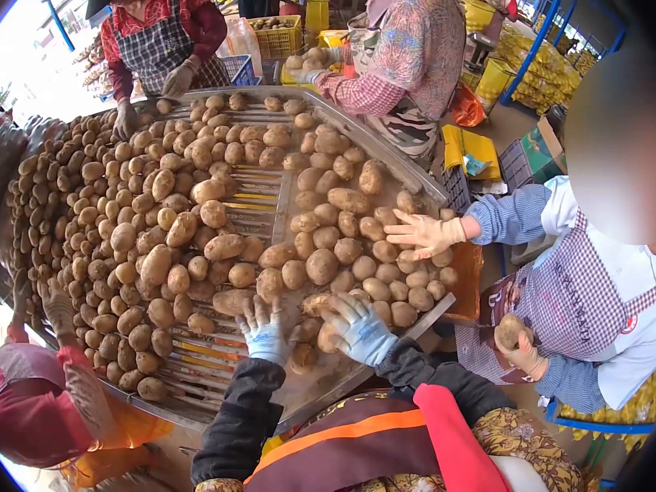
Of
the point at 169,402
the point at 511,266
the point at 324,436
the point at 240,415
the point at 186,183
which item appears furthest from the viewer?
the point at 511,266

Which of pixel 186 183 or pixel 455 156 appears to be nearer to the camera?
pixel 186 183

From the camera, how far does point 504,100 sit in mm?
1779

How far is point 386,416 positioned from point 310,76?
742 mm

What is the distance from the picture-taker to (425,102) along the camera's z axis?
1.536ft

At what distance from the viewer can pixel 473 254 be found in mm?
678

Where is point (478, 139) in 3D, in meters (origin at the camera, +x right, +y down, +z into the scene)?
(0.934, -0.650, 1.249)

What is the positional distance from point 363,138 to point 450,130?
101.7cm

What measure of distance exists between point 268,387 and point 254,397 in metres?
0.031

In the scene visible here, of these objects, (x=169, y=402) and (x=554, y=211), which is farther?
(x=169, y=402)

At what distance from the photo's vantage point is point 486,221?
0.478 meters

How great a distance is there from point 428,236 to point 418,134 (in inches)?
10.46

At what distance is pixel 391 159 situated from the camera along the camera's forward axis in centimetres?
63.7

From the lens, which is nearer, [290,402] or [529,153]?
[290,402]

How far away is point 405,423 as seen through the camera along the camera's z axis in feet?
0.756

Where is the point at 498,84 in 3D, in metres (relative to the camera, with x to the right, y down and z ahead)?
(1.325, -1.223, 1.286)

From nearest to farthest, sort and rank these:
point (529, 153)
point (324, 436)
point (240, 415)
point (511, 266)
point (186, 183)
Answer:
point (324, 436)
point (240, 415)
point (186, 183)
point (529, 153)
point (511, 266)

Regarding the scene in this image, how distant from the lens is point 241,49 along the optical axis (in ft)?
4.317

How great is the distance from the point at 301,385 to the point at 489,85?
218.5 cm

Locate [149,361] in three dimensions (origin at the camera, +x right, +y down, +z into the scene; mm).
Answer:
(-405, 269, 422)

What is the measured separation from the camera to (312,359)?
48.7cm

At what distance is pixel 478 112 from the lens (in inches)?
59.26

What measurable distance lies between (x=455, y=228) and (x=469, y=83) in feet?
6.879
